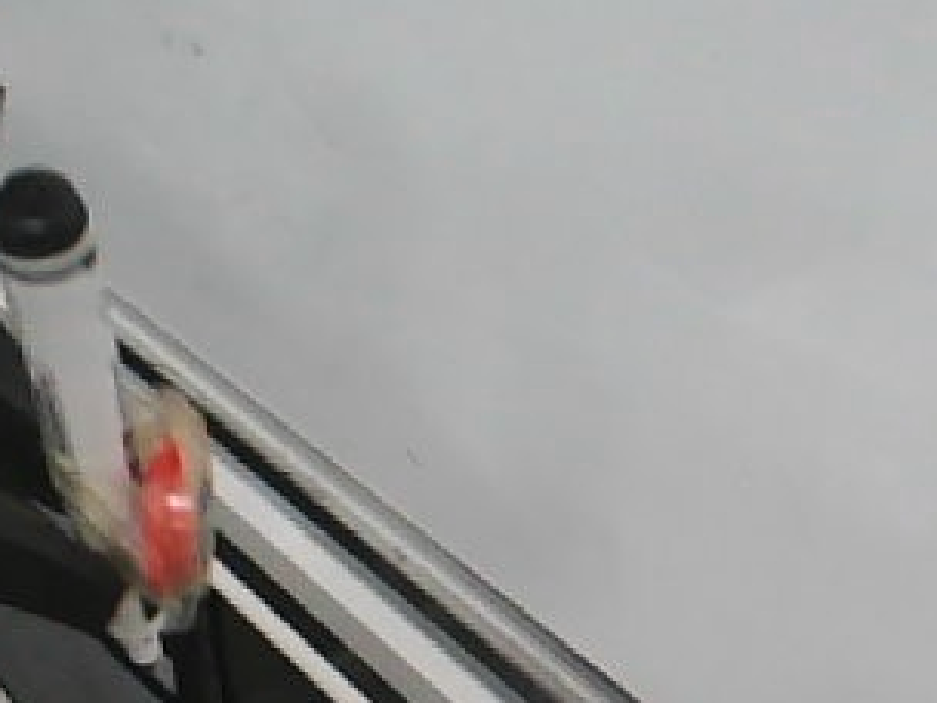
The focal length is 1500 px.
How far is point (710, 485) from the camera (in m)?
0.369
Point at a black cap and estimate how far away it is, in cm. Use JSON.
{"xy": [38, 217], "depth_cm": 18.7}
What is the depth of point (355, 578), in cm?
53.5
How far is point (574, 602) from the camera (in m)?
0.432
